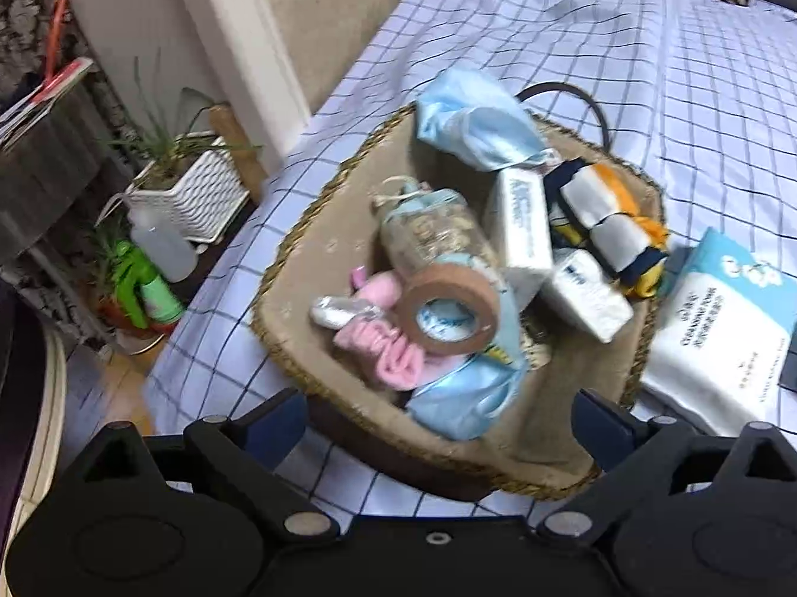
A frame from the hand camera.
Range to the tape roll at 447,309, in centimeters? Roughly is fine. Roughly 18 centimeters.
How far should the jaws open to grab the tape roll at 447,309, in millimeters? Around 41 millimeters across.
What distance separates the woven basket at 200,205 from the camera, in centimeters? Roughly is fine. Depth: 53 centimeters.
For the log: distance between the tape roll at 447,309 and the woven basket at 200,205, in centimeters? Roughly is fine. Around 49 centimeters.
